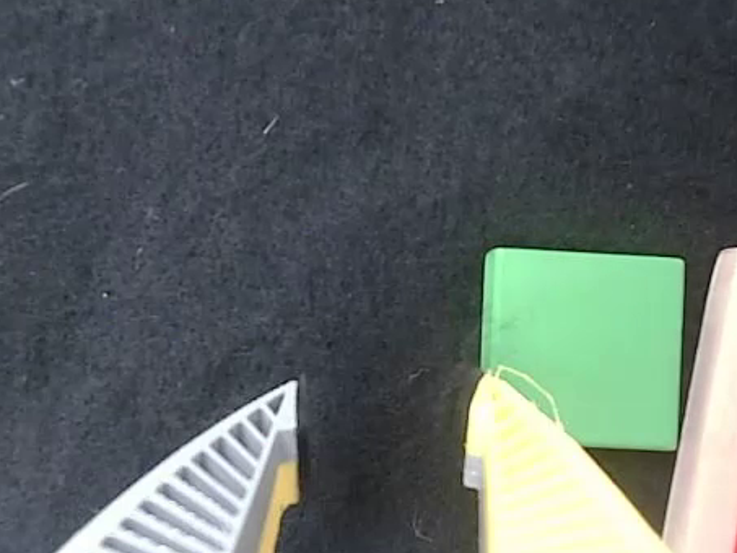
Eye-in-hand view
Does the camera see the surface at (x=363, y=278) at a greater distance than the surface at (x=547, y=448)? Write 1 for yes and 0 for no.
1
Estimate the true distance between the green square at pixel (x=584, y=342) and the surface at (x=646, y=2). (in centimetres)
Around 6.6 cm.
How far is the green square at pixel (x=584, y=342) from where the picture was taken, in centimetres?
Around 13.2 cm.
Give me the range from the camera to the surface at (x=702, y=238). (in centimetres)
Around 14.2 cm.
what is distance of the surface at (x=239, y=80) to the camera
(in centimetres)
Around 13.9 cm.
